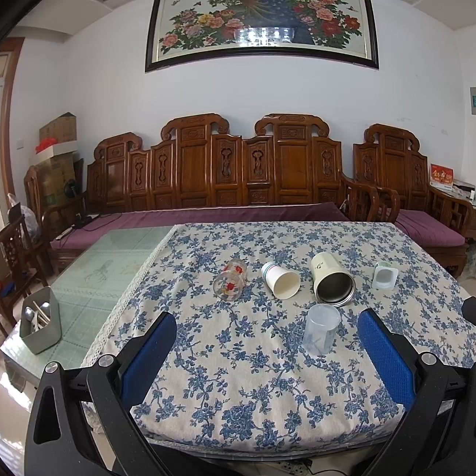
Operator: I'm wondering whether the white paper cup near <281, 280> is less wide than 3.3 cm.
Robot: no
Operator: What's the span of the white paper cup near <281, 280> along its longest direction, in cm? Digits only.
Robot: 9.3
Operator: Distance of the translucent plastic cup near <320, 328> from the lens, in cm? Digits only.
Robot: 33.5
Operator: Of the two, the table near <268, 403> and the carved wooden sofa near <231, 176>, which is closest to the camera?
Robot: table
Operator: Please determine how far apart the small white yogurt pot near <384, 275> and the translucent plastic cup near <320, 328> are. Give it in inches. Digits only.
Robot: 11.3
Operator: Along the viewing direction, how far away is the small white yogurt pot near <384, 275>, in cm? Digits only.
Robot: 51.6
